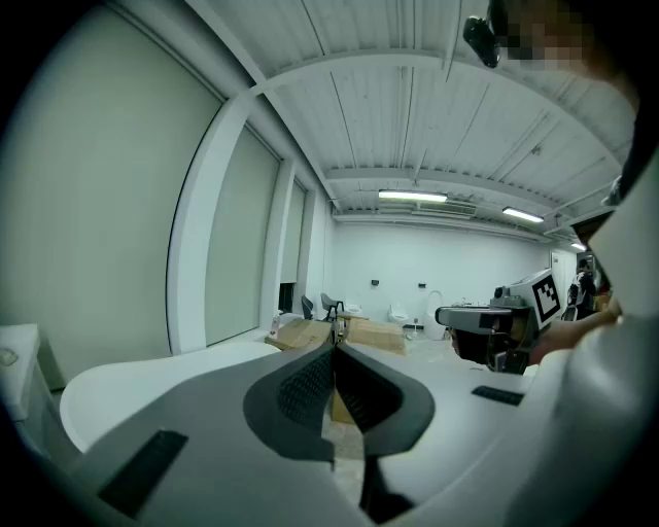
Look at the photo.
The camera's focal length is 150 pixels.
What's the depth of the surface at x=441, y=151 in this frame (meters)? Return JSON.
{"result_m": 1.64}

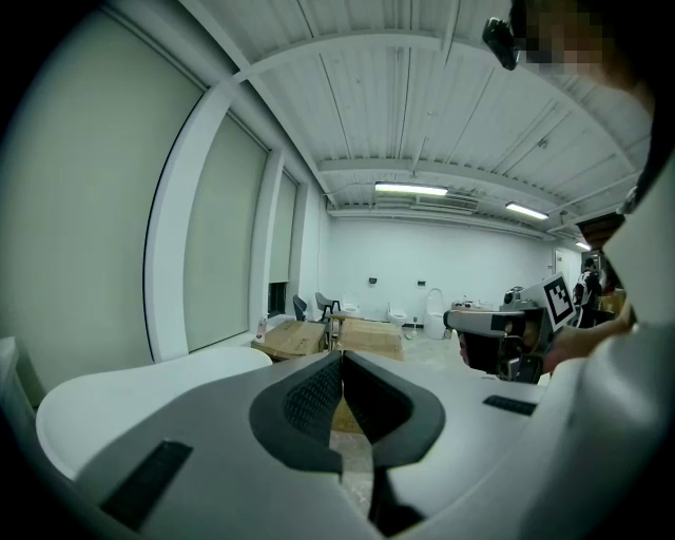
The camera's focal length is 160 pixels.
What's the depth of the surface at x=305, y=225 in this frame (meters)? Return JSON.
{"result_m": 2.54}

